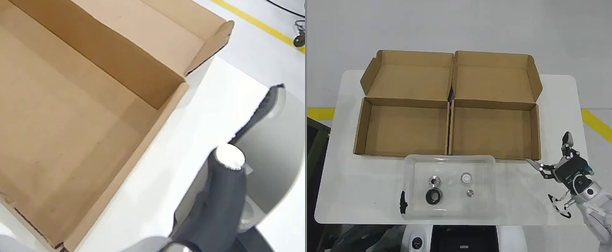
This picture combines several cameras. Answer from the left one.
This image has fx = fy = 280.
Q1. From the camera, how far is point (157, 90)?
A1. 356 millimetres

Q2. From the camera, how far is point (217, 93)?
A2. 450 millimetres

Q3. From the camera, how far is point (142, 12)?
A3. 439 millimetres

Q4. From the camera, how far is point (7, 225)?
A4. 249 millimetres

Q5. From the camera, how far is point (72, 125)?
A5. 319 millimetres

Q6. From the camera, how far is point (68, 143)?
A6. 307 millimetres

